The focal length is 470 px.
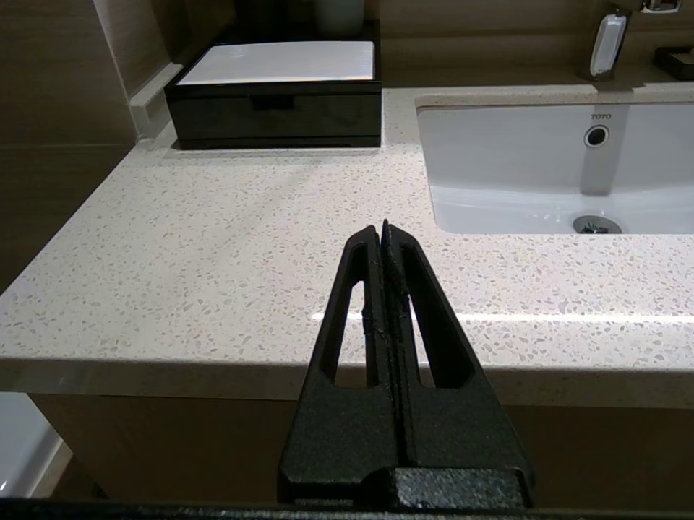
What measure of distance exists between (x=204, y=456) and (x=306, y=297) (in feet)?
0.56

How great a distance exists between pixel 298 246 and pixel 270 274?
0.04 meters

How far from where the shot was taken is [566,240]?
353mm

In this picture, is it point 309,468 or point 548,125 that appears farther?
point 548,125

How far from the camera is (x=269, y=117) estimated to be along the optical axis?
474 millimetres

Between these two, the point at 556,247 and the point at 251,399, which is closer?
the point at 251,399

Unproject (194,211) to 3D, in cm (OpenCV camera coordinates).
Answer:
(-13.4, -4.3, 40.8)

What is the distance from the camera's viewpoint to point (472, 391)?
0.273ft

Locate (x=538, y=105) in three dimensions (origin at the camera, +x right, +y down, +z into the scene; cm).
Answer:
(24.5, -19.9, 60.3)

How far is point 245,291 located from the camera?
0.33 m

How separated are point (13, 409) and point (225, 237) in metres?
0.36

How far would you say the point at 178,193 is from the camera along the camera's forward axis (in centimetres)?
43.3

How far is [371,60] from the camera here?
50.7 cm

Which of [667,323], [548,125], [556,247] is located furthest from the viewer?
[548,125]

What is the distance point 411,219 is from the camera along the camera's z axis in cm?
38.6

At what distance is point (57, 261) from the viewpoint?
362 mm

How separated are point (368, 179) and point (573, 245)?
0.19 m

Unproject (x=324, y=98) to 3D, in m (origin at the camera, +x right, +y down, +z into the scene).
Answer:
(-0.022, -0.159, 0.462)

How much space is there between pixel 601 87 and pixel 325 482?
2.233ft

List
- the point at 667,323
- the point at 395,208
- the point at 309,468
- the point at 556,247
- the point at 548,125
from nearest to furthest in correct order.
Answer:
the point at 309,468 → the point at 667,323 → the point at 556,247 → the point at 395,208 → the point at 548,125

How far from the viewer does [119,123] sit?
1.678ft

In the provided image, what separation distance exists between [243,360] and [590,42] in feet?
2.04
